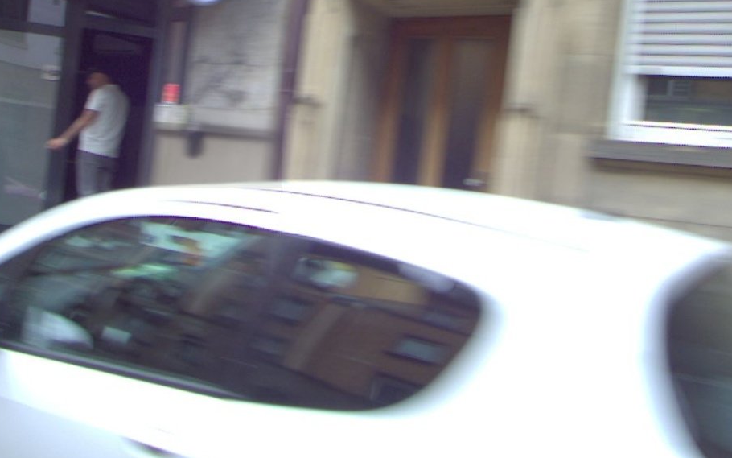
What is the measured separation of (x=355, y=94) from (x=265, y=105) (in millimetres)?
672

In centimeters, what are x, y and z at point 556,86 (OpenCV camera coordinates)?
(114, -83, 481)

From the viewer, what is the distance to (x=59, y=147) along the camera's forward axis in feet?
23.5

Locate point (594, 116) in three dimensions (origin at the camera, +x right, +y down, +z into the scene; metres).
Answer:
(1.34, -0.64, 4.71)

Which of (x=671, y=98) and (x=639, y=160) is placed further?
(x=671, y=98)

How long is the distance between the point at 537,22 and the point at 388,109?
5.71ft

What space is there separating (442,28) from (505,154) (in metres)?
1.62

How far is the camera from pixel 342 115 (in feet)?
18.9

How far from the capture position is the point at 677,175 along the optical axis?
14.7 feet

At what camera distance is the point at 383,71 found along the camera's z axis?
20.0 feet

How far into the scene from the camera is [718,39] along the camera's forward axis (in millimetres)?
4540

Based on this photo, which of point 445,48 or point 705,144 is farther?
point 445,48

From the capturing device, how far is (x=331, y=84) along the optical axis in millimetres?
5530

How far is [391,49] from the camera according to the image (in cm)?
615

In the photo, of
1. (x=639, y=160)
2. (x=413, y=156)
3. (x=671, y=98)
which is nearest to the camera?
(x=639, y=160)

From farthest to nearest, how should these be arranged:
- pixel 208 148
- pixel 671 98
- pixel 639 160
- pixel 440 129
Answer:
pixel 440 129 → pixel 208 148 → pixel 671 98 → pixel 639 160

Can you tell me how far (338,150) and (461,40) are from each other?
1236 mm

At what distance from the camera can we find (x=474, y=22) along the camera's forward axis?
230 inches

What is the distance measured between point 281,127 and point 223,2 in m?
1.06

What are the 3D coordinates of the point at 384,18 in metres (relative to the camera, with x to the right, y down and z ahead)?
(0.14, -1.55, 6.05)

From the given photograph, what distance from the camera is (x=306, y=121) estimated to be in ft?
17.9

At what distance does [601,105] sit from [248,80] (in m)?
2.54

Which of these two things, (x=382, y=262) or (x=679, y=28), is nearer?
(x=382, y=262)
